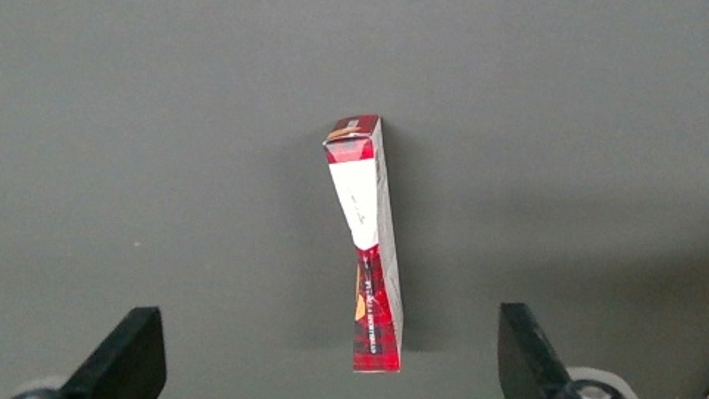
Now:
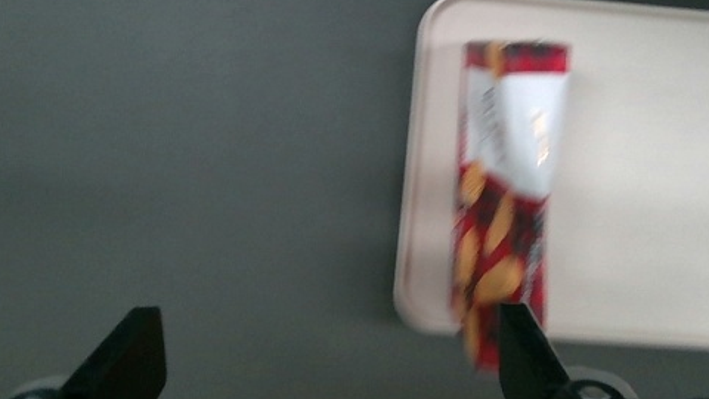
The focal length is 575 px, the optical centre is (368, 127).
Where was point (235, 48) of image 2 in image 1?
out of view
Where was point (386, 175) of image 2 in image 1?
out of view
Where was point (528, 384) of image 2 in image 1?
on the gripper
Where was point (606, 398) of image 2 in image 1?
on the gripper
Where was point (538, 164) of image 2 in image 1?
out of view
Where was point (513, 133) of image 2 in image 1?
out of view
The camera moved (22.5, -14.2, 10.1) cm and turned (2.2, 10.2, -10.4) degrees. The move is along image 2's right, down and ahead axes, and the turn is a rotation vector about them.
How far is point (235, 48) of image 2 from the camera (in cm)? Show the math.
Same point in image 1: out of view, so can't triangulate
Estimated depth ≈ 42.7 cm
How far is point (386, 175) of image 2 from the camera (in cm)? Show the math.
Same point in image 1: out of view, so can't triangulate
Estimated depth ≈ 44.3 cm
